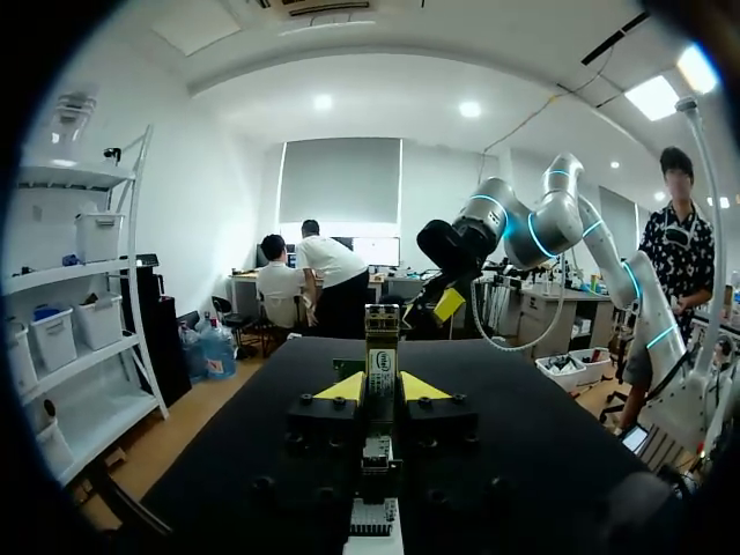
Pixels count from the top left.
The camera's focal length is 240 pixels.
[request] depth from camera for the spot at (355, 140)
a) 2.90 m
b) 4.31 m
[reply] a) 2.90 m
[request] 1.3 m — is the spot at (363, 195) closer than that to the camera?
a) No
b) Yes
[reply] a) No
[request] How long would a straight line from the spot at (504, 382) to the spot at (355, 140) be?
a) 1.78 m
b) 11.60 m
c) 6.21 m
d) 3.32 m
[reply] d) 3.32 m
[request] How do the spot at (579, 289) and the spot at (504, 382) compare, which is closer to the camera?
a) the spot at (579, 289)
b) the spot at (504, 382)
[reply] b) the spot at (504, 382)
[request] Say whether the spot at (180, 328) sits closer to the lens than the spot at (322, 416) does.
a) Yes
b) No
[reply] b) No
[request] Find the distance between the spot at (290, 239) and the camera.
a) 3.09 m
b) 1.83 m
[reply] a) 3.09 m
